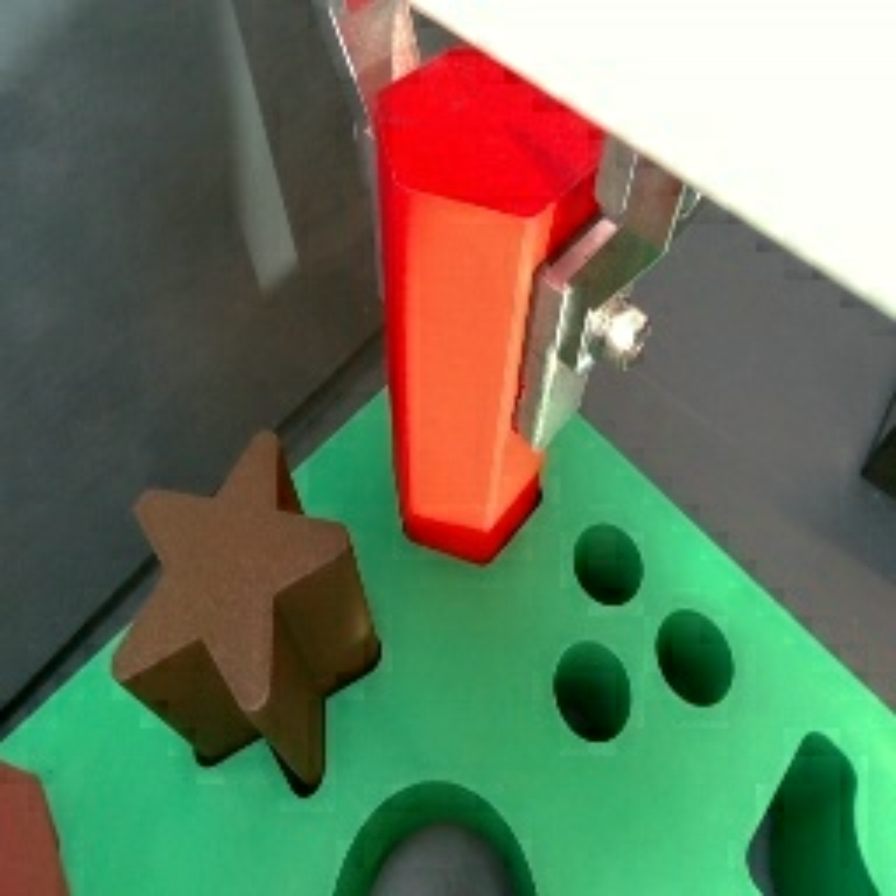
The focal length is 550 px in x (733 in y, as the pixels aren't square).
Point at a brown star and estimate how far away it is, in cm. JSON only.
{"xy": [257, 614], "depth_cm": 11.8}
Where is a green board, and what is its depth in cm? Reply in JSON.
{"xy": [610, 701], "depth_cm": 17.4}
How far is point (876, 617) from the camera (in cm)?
21.4
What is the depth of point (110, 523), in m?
0.224
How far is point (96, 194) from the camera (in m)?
0.219
